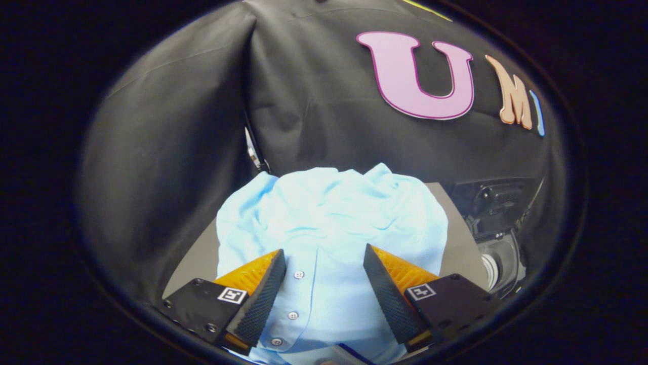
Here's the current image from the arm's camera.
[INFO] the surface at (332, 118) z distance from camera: 38 cm.
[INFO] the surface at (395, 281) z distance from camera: 8 cm.
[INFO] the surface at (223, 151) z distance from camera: 28 cm.
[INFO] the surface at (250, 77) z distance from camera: 27 cm.
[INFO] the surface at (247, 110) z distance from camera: 32 cm.
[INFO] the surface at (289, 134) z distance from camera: 38 cm.
